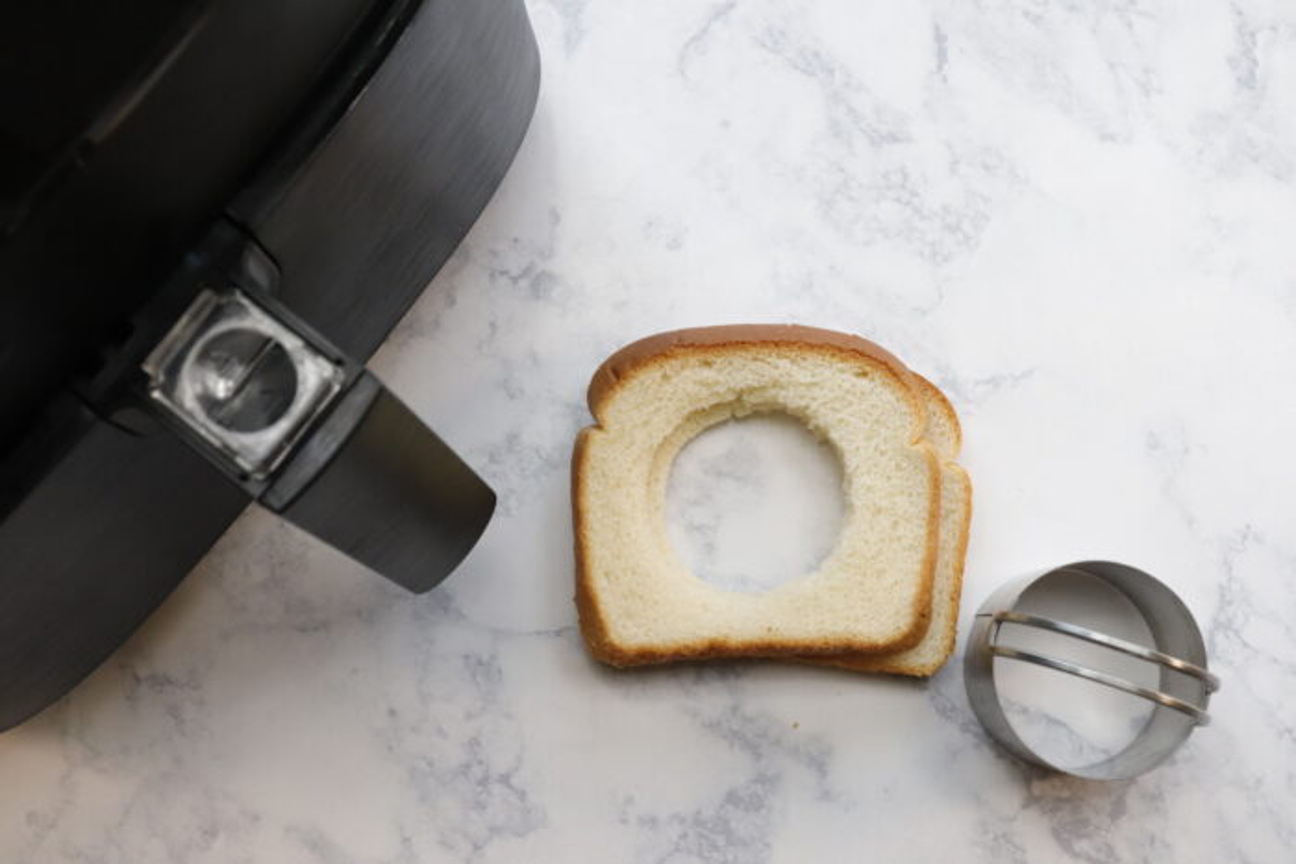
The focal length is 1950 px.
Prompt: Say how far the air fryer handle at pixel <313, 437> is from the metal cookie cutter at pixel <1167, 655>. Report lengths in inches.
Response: 10.6

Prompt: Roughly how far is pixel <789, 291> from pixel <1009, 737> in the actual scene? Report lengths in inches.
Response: 6.1

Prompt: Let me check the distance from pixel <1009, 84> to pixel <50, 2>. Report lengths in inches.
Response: 12.7

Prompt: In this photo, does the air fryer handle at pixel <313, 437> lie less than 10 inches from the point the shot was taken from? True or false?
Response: false

